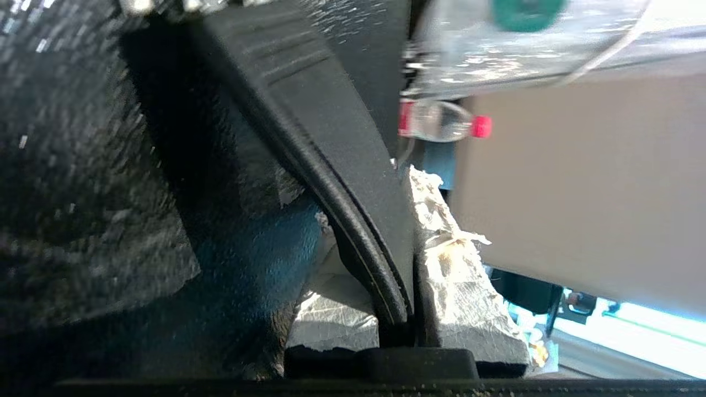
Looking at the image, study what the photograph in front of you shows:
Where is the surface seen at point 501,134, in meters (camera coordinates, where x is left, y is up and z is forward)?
(-0.248, 0.111, 0.603)

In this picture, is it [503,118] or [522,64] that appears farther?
[503,118]

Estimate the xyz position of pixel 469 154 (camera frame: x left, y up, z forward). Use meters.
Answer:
(-0.204, 0.081, 0.636)

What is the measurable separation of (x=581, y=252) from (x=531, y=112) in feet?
0.783

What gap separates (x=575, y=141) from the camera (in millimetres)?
544

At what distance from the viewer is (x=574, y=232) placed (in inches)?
22.31

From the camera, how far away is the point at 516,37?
1.437ft

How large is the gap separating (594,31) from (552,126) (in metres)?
0.152

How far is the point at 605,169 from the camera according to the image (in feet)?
1.736

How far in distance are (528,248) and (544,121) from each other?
214 millimetres

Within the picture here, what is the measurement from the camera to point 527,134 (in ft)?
1.901

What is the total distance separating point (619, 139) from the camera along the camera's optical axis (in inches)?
20.23

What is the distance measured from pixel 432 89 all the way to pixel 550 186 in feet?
0.873

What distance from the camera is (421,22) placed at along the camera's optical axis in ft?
1.442

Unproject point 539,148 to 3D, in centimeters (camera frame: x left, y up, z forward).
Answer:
(-29.8, 8.4, 57.3)

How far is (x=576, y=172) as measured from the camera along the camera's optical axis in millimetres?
550

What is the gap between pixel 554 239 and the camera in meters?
0.584

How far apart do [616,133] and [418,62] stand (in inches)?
12.46

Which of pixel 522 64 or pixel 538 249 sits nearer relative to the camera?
pixel 522 64

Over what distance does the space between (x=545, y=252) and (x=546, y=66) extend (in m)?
0.305
